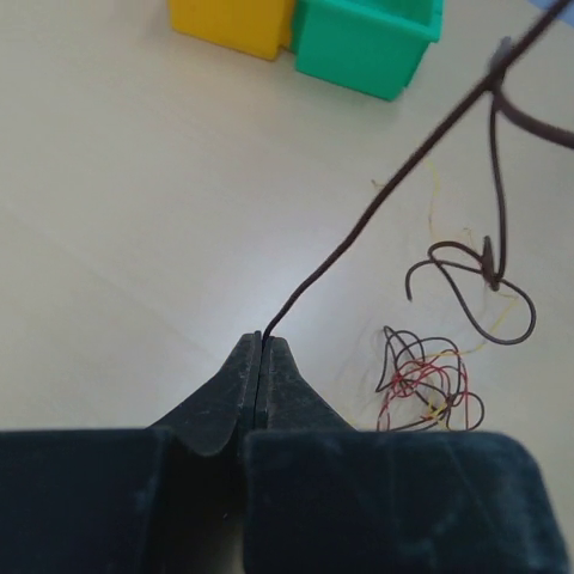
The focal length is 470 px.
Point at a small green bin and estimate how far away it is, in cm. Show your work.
Position in the image: (366, 47)
Edges: (293, 50), (425, 50)
Apparent span = 425 − 293 = 132 px
Actual span ≈ 11.9 cm
Depth = focal length × actual span ÷ apparent span = 470 × 11.9 ÷ 132 = 42.4 cm
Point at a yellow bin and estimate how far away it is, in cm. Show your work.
Position in the image: (251, 26)
Edges: (175, 29), (289, 29)
Apparent span = 289 − 175 = 114 px
Actual span ≈ 10.7 cm
Depth = focal length × actual span ÷ apparent span = 470 × 10.7 ÷ 114 = 44.1 cm
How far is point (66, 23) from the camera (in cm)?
41.6
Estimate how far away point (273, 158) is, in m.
0.396
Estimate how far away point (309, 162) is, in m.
0.401
